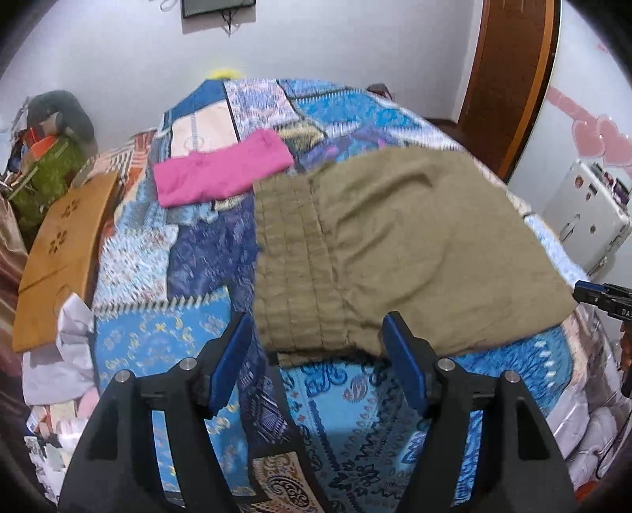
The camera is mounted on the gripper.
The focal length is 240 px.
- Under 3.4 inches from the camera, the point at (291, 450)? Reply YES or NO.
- NO
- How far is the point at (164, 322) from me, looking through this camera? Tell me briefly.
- In camera coordinates, the point at (164, 322) has a depth of 8.7 inches.
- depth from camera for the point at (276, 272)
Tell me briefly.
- Measured from the camera, the point at (276, 272) is 6.2 inches away.
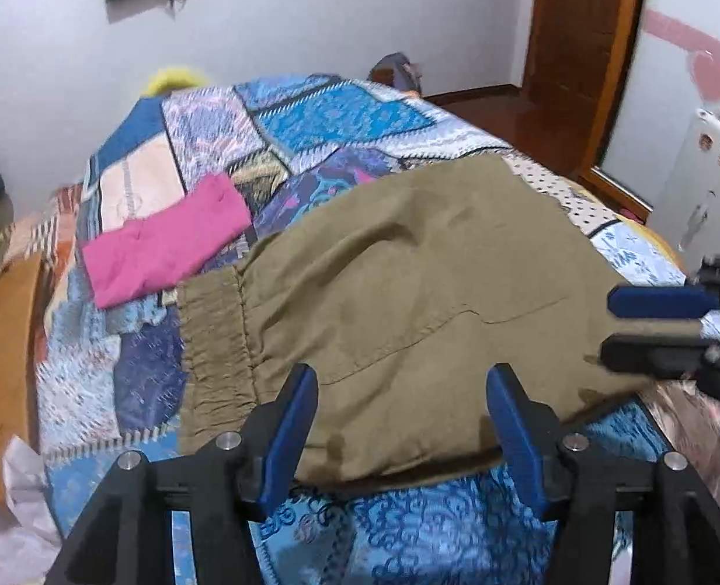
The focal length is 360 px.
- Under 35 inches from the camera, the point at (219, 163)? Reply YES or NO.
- YES
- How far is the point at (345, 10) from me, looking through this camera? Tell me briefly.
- In camera coordinates, the point at (345, 10) has a depth of 51.4 inches.
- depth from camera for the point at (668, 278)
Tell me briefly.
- Measured from the camera, the point at (668, 278) is 12.0 inches away.
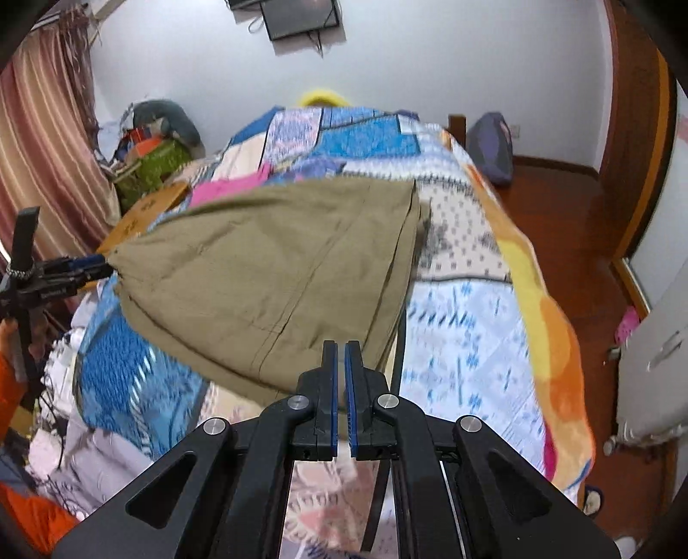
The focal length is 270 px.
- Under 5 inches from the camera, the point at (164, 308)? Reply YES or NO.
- NO
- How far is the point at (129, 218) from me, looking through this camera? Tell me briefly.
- In camera coordinates, the point at (129, 218) has a depth of 31.1 inches.
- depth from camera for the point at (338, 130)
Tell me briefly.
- Measured from the camera, the point at (338, 130) is 25.7 inches away.
